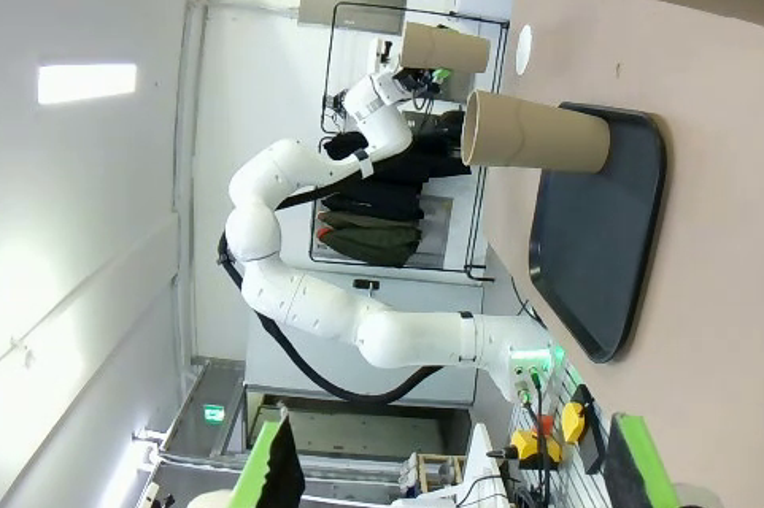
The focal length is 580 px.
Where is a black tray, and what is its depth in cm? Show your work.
Location: (596, 219)
Edge pixels: (573, 334), (617, 109)
Span in pixels = sqrt((617 - 573)^2 + (334 - 109)^2) = 229 px
True span ≈ 26.6 cm
Distance = focal length * true span / span in pixels = 580 * 26.6 / 229 = 67.4 cm
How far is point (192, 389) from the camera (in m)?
4.602
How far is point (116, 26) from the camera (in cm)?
261.5
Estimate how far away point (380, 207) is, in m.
4.333
